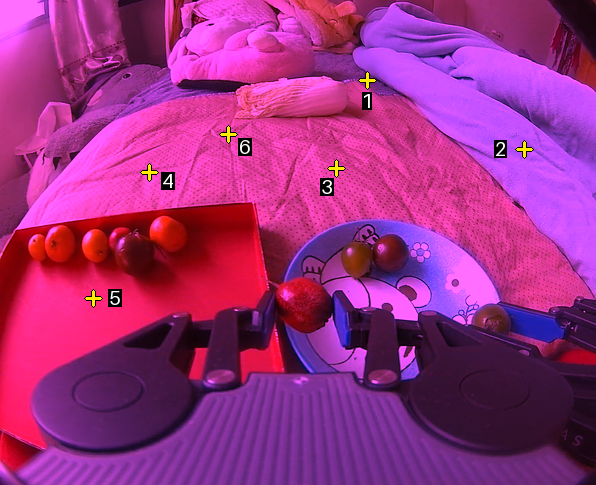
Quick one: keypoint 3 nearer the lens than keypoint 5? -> no
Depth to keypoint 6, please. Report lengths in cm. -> roughly 43.2 centimeters
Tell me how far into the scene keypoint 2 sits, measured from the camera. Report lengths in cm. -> roughly 35.0 centimeters
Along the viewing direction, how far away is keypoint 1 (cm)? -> roughly 73.1 centimeters
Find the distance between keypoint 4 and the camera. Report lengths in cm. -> roughly 35.8 centimeters
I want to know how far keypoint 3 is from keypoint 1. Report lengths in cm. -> roughly 53.7 centimeters
